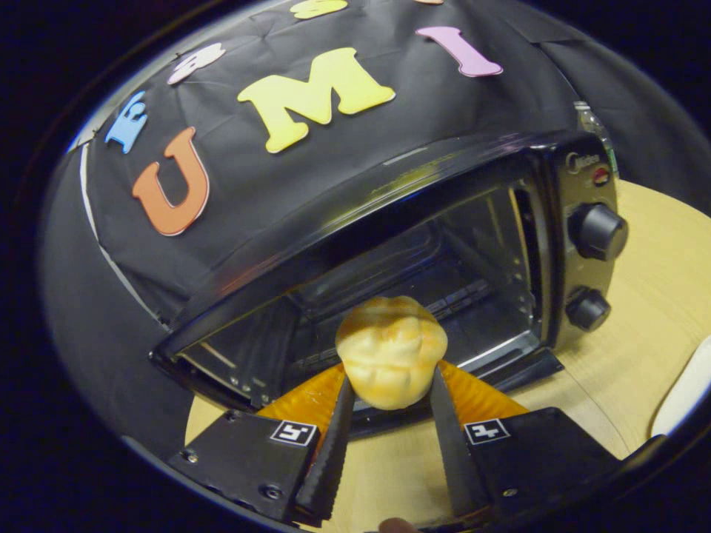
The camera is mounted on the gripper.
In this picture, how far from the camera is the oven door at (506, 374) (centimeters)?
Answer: The range from the camera to the oven door at (506, 374) is 15.6 cm.
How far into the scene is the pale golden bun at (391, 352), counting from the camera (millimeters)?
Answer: Looking through the camera, the pale golden bun at (391, 352) is about 118 mm away.
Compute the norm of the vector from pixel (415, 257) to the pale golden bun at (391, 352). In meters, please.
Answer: Measured point to point, pixel (415, 257) and the pale golden bun at (391, 352) are 0.265 m apart.
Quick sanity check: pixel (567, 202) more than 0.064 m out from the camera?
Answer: Yep.
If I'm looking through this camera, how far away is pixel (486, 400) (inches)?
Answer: Looking through the camera, pixel (486, 400) is about 3.1 in away.
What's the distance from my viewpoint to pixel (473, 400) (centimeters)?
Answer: The estimated depth of pixel (473, 400) from the camera is 8.1 cm.
